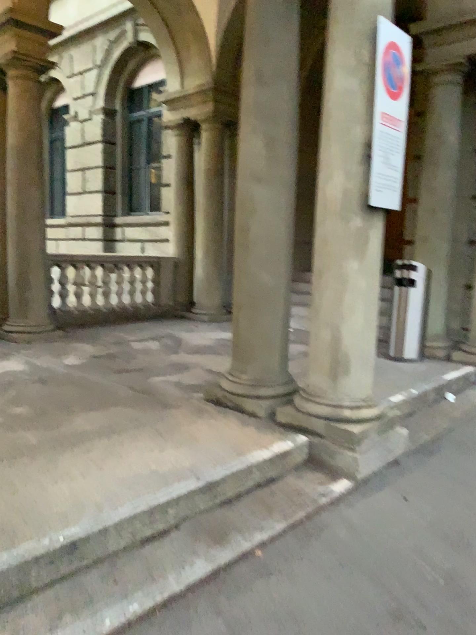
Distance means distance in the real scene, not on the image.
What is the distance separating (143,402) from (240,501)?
1.40 m

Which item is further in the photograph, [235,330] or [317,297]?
[235,330]

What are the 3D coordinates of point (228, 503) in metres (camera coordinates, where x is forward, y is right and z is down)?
(2.62, -0.04, 0.96)

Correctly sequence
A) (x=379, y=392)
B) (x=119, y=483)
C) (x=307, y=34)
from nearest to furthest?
(x=119, y=483)
(x=307, y=34)
(x=379, y=392)

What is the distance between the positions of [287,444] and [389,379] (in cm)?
198

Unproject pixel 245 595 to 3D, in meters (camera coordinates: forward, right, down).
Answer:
(2.03, 0.03, 1.10)

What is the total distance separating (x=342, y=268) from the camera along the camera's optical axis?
3117 millimetres

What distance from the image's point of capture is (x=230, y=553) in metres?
2.25

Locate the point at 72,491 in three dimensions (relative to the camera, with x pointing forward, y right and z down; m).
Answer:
(2.38, -0.75, 0.82)

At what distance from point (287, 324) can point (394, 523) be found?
1482mm

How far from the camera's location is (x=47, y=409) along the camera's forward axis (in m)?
3.57

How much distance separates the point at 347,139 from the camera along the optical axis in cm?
307

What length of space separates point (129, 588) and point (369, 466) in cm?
158

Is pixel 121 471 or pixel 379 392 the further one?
pixel 379 392

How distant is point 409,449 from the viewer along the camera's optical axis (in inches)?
134

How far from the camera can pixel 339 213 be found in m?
3.11

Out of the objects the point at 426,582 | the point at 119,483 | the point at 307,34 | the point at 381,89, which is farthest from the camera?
the point at 307,34

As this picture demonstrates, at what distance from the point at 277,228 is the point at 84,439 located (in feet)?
5.90

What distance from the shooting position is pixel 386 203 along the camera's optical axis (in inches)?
121

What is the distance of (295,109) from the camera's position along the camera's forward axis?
347 cm

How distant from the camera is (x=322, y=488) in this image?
2.85m

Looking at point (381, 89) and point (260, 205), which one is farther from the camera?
point (260, 205)

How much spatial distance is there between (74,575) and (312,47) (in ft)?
10.7
